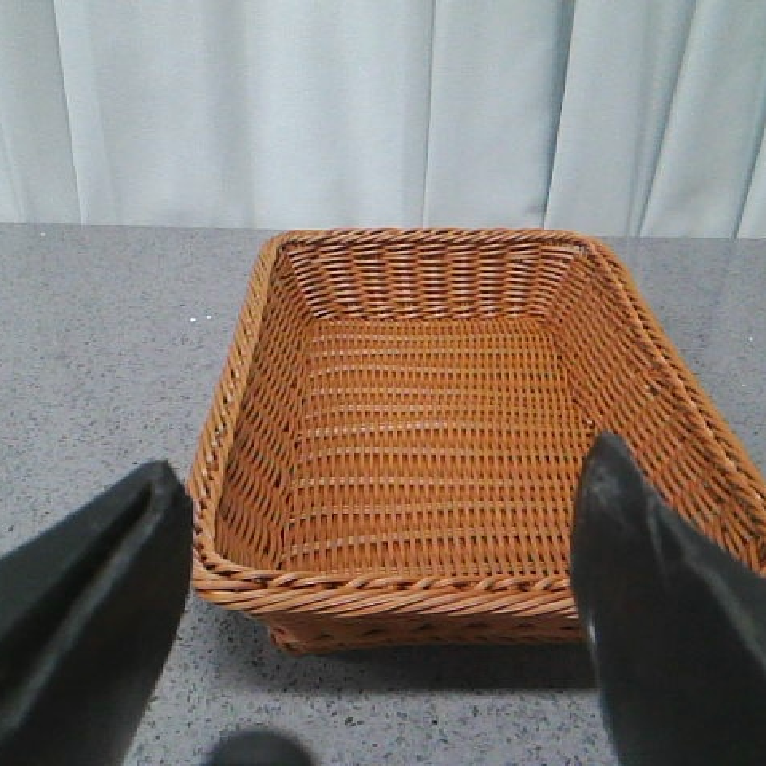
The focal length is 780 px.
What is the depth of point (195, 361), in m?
0.530
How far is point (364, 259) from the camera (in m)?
0.558
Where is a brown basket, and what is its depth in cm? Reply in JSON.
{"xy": [420, 386], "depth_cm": 49.6}
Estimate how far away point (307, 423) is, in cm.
45.3
